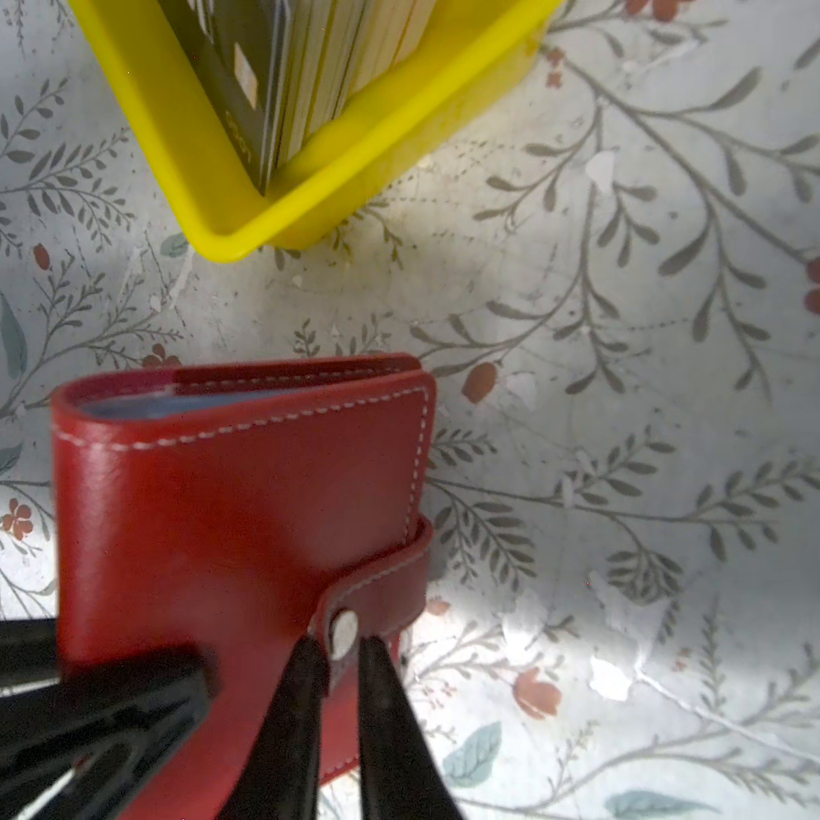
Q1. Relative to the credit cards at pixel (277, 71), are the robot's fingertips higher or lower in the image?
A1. The robot's fingertips are lower in the image.

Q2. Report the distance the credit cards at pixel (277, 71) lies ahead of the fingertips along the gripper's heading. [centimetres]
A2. Only counting the approach direction, the credit cards at pixel (277, 71) is forward of the fingertip plane by 5.4 centimetres.

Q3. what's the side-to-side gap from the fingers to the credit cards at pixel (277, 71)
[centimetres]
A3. Lining my fingers up with the credit cards at pixel (277, 71) takes a sideways move of 1.6 centimetres left.

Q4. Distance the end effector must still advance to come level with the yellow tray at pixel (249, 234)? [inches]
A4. Depth-wise, along the approach, the yellow tray at pixel (249, 234) lies in front of the fingers by 1.5 inches.

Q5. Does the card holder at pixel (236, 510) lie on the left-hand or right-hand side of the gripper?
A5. In this image, the card holder at pixel (236, 510) sits on the gripper's left.

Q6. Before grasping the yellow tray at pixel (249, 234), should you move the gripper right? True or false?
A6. false

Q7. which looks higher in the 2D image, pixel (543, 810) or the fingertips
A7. In the 2D image, the fingertips appear higher than pixel (543, 810).

